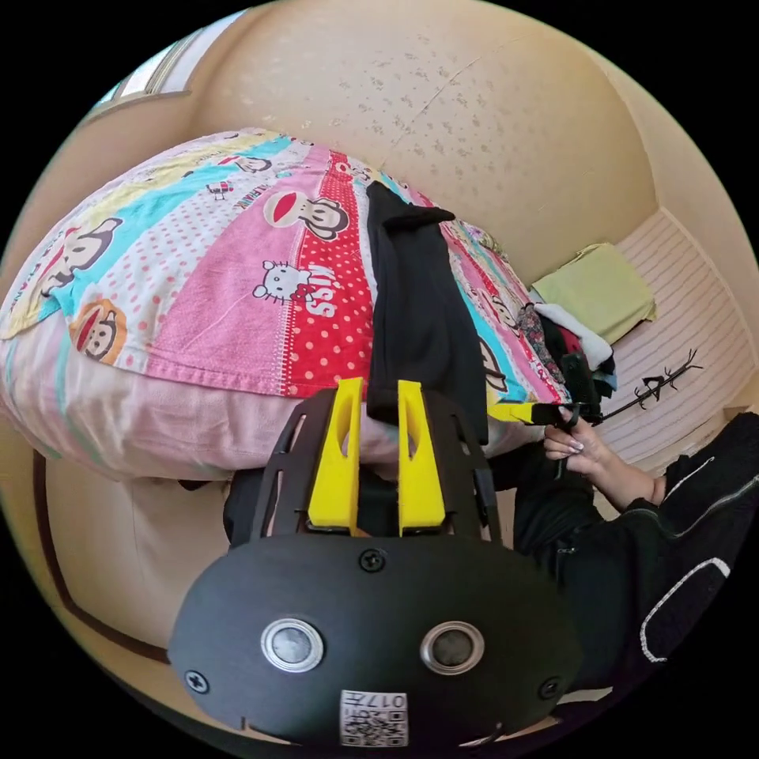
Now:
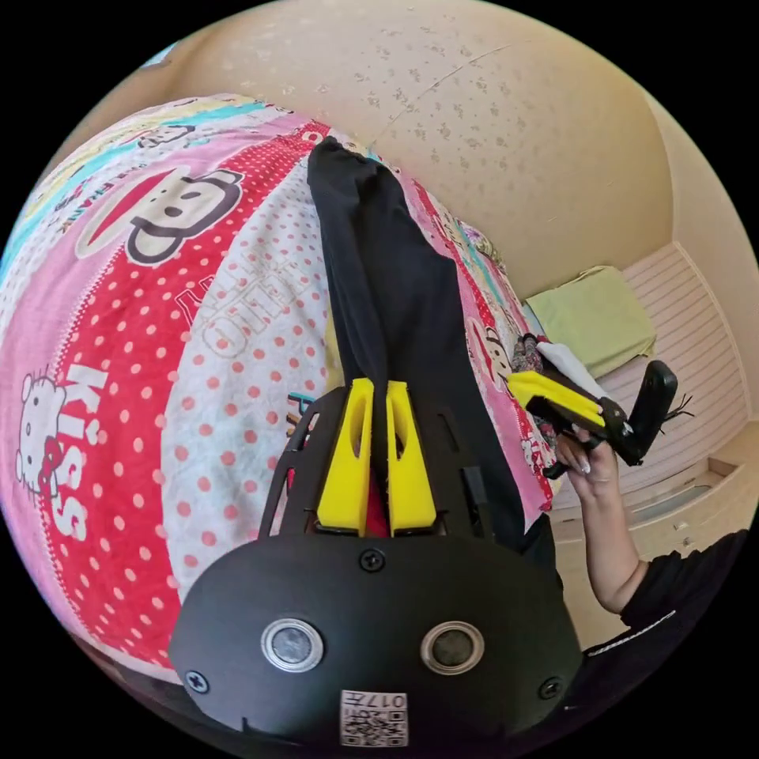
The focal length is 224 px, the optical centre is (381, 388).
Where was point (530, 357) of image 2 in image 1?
[528, 314]
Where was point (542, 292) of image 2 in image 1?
[545, 276]
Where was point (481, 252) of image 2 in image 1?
[483, 246]
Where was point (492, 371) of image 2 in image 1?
[500, 319]
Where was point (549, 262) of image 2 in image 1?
[545, 246]
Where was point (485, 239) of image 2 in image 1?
[485, 235]
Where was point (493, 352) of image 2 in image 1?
[499, 309]
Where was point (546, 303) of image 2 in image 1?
[550, 285]
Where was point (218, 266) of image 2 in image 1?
[360, 247]
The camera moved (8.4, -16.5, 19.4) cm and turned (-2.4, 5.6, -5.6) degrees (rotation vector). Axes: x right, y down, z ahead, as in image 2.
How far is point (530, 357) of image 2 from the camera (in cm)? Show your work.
Match in image 1: (528, 314)
Lens distortion: too large to triangulate
Depth by eye ≈ 54.0 cm
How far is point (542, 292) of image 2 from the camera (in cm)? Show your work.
Match in image 1: (545, 276)
Lens distortion: too large to triangulate
Depth by eye ≈ 171.7 cm
